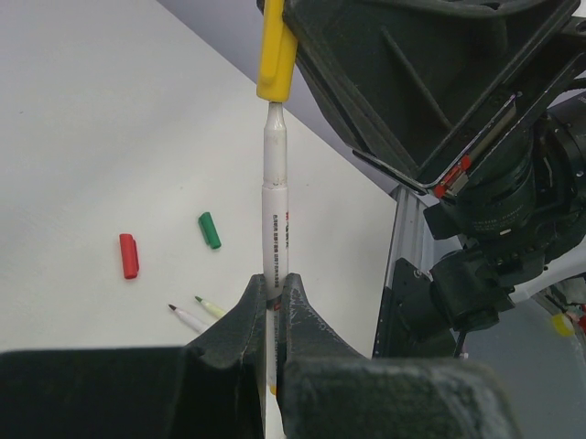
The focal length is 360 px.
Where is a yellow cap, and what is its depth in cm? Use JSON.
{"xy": [275, 55], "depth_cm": 10.7}
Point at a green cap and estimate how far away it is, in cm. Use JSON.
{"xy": [210, 230], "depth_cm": 38.2}
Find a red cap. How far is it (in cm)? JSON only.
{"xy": [129, 255], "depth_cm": 31.6}
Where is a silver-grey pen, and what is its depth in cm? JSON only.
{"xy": [275, 210], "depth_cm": 12.8}
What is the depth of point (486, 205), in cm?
20.2
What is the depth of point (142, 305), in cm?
30.8
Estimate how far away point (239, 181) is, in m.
0.461
